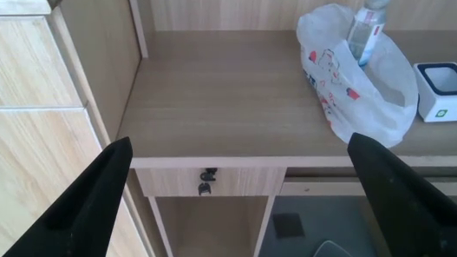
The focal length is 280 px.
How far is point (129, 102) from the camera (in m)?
0.596
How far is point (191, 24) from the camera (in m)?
0.768
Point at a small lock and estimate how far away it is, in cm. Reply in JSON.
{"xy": [204, 189], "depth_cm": 56.0}
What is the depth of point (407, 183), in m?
0.094
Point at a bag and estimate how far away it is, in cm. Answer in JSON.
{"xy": [369, 96], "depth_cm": 44.2}
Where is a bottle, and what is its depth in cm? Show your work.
Location: (369, 21)
Edge pixels: (353, 22), (379, 33)
Apparent size = √((379 - 353)² + (33 - 22)²) = 28 px
Actual size ≈ 5.2 cm
Distance from the camera = focal length × actual size / apparent size = 280 × 5.2 / 28 = 52.0 cm
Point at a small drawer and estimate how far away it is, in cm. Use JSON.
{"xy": [250, 181], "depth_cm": 57.4}
